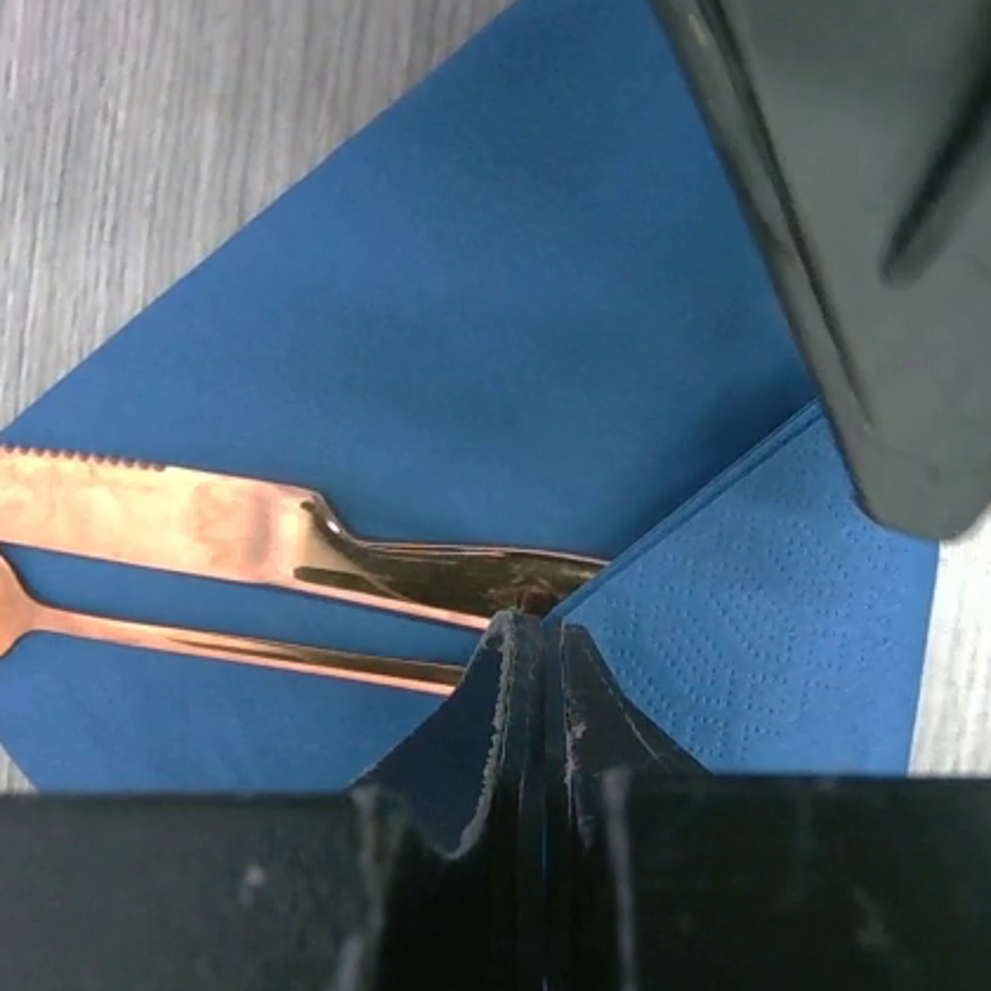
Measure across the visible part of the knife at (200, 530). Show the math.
Actual size ≈ 1.9 cm
Edges: (193, 574), (211, 472)
Size in pixels = √((211 − 193)² + (574 − 472)²) = 104 px
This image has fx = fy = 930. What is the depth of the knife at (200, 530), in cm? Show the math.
Depth = focal length × actual size ÷ size in pixels = 930 × 1.9 ÷ 104 = 17.0 cm
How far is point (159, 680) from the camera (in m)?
0.18
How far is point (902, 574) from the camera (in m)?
0.15
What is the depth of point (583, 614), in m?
0.15
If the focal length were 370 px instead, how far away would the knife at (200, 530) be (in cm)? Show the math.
Depth = focal length × actual size ÷ size in pixels = 370 × 1.9 ÷ 104 = 6.8 cm
